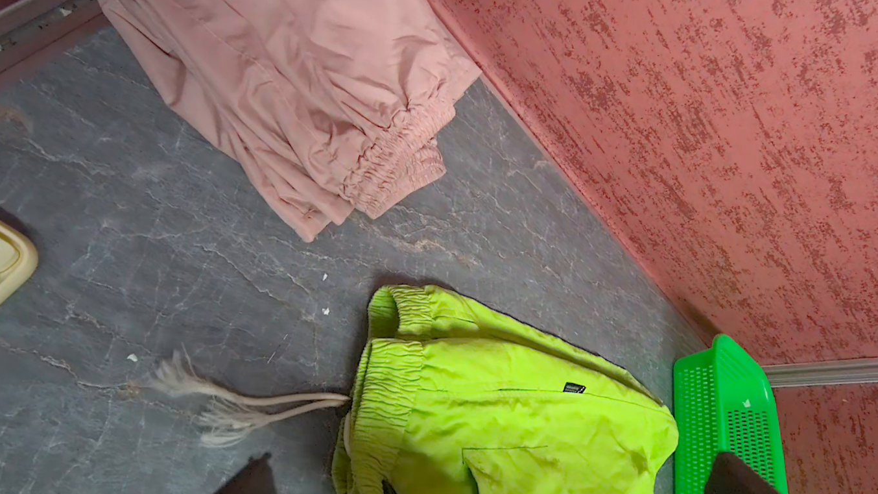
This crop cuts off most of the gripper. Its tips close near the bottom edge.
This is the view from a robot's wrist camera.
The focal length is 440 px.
Input: How far is the lime green shorts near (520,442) from me, looking through this camera? (in mm) Roughly is fine. Format: JSON
Output: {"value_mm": 489}
Input: Given the gripper's current pointing direction, how far ahead of the fingertips is the frayed white drawstring near (231,418)? (in mm) Roughly is fine. Format: JSON
Output: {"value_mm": 172}
Input: how far is the lime green shorts off the gripper centerline, left or right? (in mm) Roughly is fine. Format: JSON Use signs: + is right.
Output: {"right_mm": 36}
